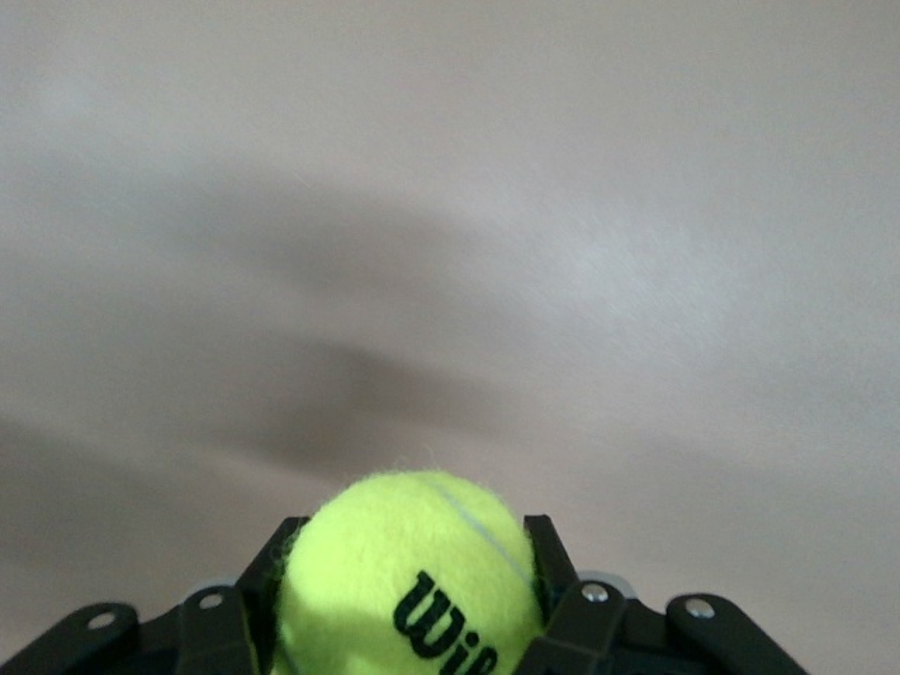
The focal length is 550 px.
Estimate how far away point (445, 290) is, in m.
0.275
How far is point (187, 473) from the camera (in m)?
0.292
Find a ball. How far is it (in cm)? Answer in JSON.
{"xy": [408, 580], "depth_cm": 10.8}
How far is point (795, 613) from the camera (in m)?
0.297
